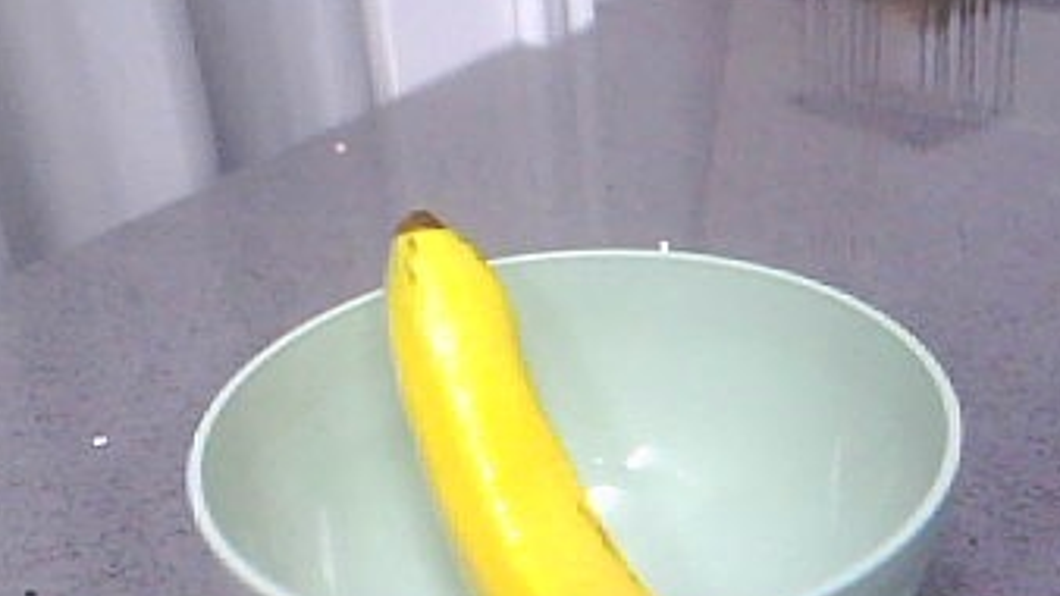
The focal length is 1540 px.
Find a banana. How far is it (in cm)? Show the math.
Position in the image: (544, 563)
Edges: (431, 480), (547, 419)
Span in the image = sqrt((547 - 431)^2 + (480 - 419)^2) = 131 px
Actual span: about 3.7 cm
Depth = focal length * actual span / span in the image = 1540 * 3.7 / 131 = 43.5 cm
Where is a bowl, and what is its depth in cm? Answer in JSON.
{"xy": [760, 434], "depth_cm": 45.8}
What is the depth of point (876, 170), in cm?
76.4
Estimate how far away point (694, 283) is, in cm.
47.2
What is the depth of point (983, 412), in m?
0.565
